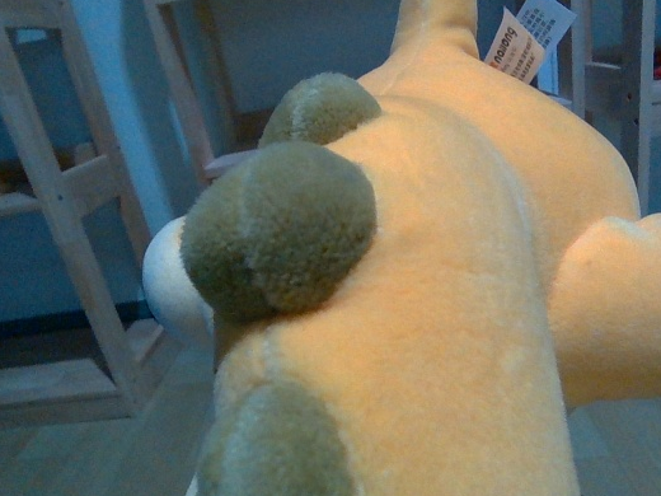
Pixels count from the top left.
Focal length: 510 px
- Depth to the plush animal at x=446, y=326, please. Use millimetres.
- Maybe 69 millimetres.
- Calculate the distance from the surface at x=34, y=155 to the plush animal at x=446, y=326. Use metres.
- Around 1.013 metres, point to point.
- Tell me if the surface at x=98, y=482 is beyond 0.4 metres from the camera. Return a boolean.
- true
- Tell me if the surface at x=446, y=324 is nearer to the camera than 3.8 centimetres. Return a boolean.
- false
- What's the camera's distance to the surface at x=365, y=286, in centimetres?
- 6.9 centimetres from the camera.
